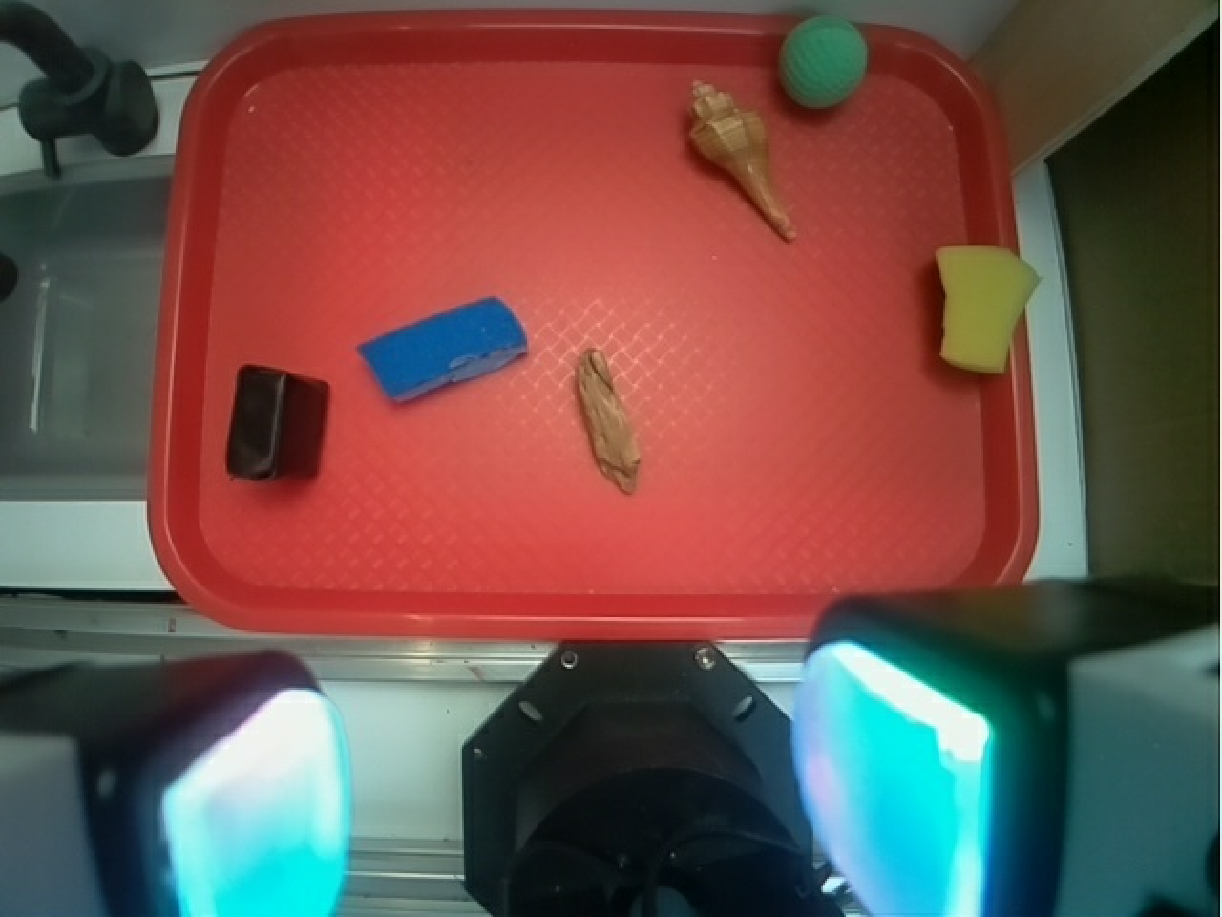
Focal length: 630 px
the blue sponge grasp width (cm):
3.2
3D distance between the blue sponge at pixel (x=445, y=346) and the red tray at pixel (x=573, y=572) (cm):
11.9
the blue sponge overall length (cm):
7.0
